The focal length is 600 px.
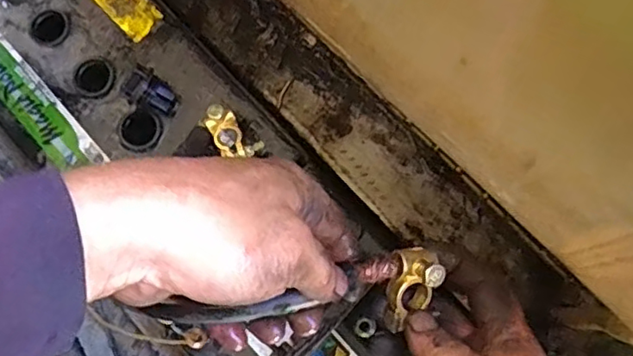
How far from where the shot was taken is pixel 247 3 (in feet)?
1.865

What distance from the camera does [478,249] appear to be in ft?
1.675

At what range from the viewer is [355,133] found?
53.7 centimetres

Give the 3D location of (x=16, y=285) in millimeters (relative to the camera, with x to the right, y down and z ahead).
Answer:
(-100, 36, 200)

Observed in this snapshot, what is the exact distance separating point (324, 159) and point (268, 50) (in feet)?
0.384

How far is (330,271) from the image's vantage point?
0.918 ft

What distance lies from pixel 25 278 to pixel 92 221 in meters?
0.028

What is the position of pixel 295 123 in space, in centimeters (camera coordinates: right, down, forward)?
(-1.9, -4.9, 54.4)

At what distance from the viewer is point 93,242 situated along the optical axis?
210 millimetres

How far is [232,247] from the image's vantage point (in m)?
0.229

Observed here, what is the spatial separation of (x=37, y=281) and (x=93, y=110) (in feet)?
1.019

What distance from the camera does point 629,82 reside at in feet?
2.007

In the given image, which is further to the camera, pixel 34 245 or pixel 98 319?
pixel 98 319

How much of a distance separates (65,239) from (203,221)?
0.157 feet

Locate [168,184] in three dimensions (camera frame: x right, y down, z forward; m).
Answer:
(-0.056, 0.002, 0.226)

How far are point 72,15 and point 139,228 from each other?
14.18 inches

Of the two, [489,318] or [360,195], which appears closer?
[489,318]

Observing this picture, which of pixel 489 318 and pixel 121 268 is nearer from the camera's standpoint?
pixel 121 268

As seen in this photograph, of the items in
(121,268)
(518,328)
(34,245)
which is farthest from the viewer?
(518,328)

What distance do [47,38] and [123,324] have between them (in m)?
0.251

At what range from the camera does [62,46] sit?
0.503 meters

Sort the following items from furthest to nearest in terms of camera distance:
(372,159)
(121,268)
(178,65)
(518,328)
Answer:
(372,159) → (178,65) → (518,328) → (121,268)

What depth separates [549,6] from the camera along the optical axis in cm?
64.8
